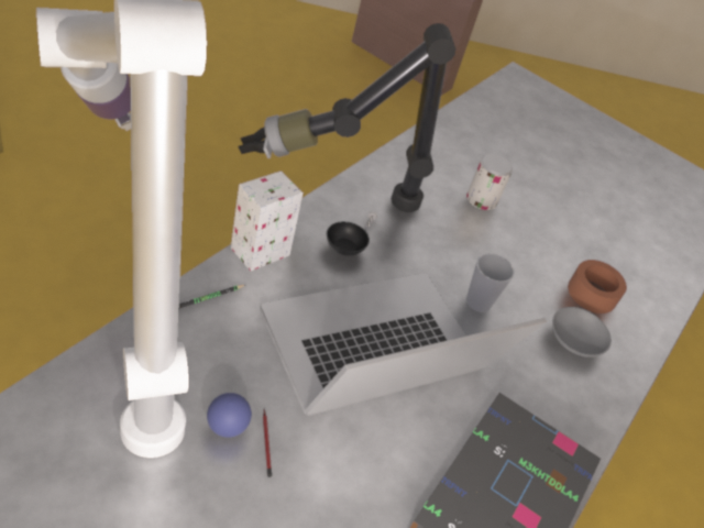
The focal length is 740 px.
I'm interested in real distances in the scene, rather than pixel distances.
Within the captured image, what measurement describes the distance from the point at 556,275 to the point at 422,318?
363mm

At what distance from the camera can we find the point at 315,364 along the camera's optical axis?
1.263 meters

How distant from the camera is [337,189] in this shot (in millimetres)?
1616

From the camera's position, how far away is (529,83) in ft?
7.006

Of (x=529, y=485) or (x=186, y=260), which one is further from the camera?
(x=186, y=260)

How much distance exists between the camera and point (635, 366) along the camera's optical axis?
1.429 metres

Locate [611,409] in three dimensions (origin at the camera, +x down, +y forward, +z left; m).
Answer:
(0.268, 1.341, -0.476)

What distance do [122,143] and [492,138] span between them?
4.978 ft

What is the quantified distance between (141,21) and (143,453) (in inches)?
25.48

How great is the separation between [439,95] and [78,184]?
63.85 inches

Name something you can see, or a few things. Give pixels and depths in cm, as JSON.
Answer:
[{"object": "ball", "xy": [229, 415], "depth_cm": 110.6}, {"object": "pen", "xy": [266, 444], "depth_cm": 114.5}]

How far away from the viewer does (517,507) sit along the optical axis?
109.6 cm

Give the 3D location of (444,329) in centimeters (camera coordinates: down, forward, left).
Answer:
(12.2, 137.9, -17.4)

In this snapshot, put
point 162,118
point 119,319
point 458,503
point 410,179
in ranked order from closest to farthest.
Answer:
point 162,118
point 458,503
point 119,319
point 410,179

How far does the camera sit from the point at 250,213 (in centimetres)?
132.2

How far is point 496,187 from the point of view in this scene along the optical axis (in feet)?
5.318

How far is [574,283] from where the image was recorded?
1519 mm

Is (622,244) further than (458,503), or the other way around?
(622,244)
